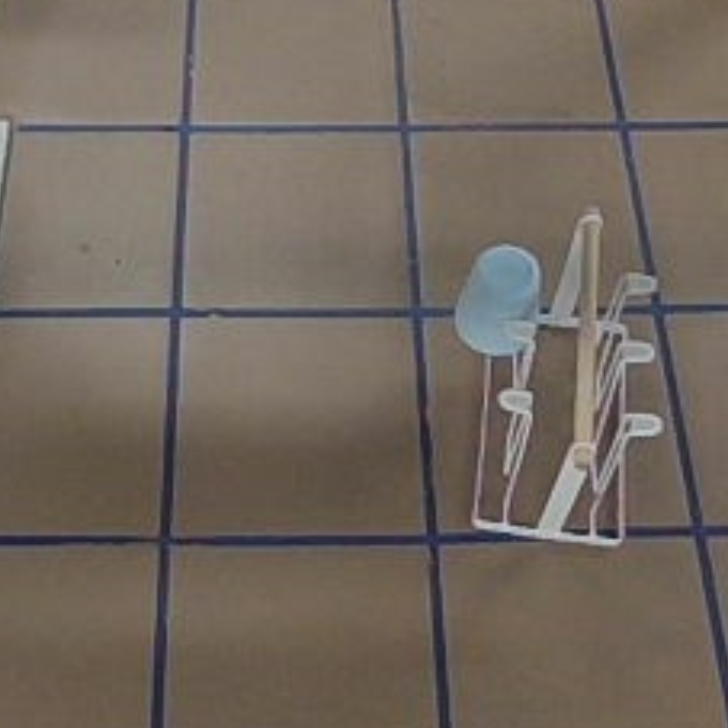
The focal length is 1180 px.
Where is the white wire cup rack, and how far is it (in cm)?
(556, 412), 111.4 cm
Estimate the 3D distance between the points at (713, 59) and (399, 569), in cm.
71.9
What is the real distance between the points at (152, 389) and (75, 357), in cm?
8.5
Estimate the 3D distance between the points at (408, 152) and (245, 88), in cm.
20.2
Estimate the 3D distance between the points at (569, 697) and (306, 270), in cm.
48.6
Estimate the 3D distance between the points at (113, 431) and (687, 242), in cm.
61.5
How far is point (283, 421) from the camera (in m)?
1.12
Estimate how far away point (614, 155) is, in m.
1.27
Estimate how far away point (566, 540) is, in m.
1.06
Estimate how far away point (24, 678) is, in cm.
100.3
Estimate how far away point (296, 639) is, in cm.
101.9
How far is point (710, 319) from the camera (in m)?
1.17
